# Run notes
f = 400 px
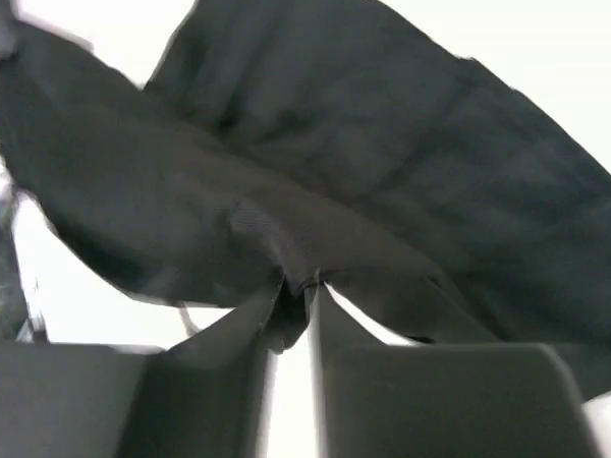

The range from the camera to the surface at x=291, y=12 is 12 inches.
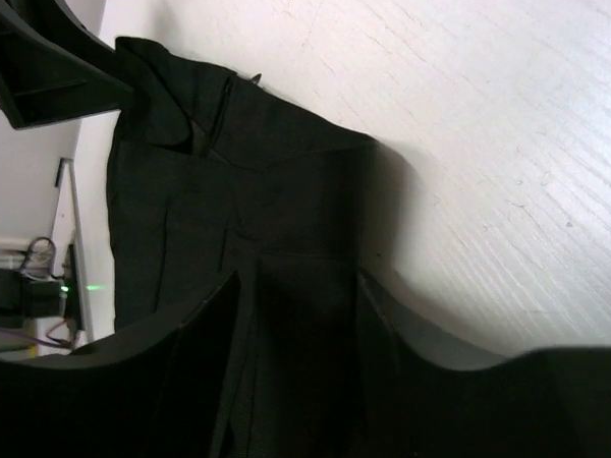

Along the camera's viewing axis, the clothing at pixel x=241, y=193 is 9 inches out.
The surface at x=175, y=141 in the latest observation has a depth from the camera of 12 inches.
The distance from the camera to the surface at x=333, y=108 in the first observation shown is 11 inches.
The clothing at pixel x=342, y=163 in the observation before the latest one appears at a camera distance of 11 inches.
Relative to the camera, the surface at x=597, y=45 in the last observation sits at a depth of 4 inches.
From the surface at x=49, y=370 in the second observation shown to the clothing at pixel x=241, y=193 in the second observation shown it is 8 inches.
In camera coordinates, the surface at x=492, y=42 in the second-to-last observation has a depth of 11 inches.
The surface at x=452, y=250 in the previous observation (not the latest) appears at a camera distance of 10 inches.
